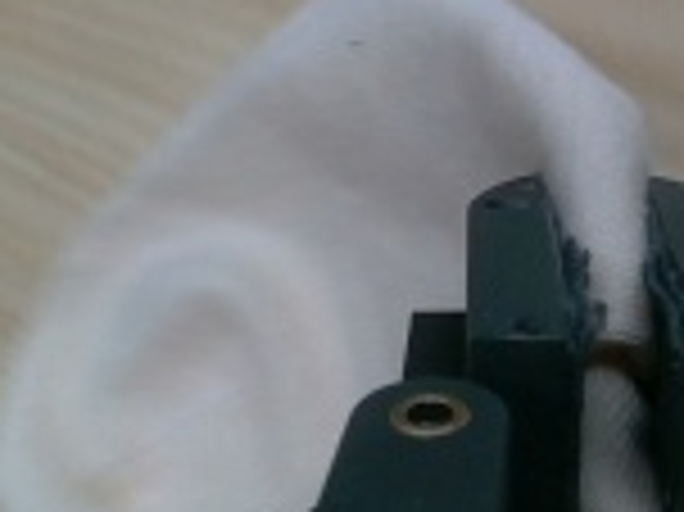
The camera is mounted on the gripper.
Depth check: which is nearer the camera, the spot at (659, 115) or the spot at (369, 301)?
Of the spot at (369, 301) and the spot at (659, 115), the one nearer the lens is the spot at (369, 301).
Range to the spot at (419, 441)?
Measured from the camera, the spot at (419, 441) is 7 cm away.
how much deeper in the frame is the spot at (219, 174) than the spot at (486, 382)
The depth of the spot at (219, 174) exceeds that of the spot at (486, 382) by 7 cm.
